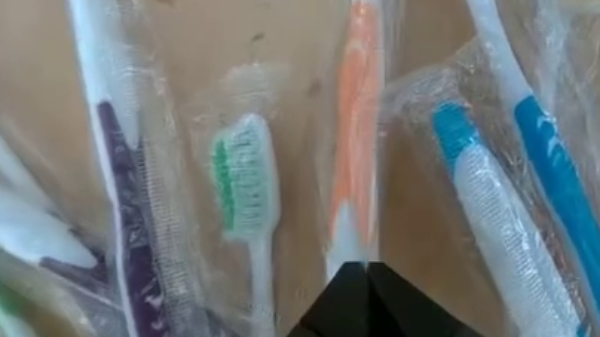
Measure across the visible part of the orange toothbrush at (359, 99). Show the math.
Physical size ~ 1.1 cm
Edge pixels: (340, 99), (380, 100)
Apparent size = sqrt((380 - 340)**2 + (100 - 99)**2) = 40 px
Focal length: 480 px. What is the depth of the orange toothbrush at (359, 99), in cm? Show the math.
Depth = focal length * physical size / apparent size = 480 * 1.1 / 40 = 13.2 cm
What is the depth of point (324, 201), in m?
0.13
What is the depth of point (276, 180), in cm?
13.3
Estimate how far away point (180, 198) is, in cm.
13.6
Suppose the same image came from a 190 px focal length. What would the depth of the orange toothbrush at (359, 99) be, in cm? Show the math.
Depth = focal length * physical size / apparent size = 190 * 1.1 / 40 = 5.2 cm
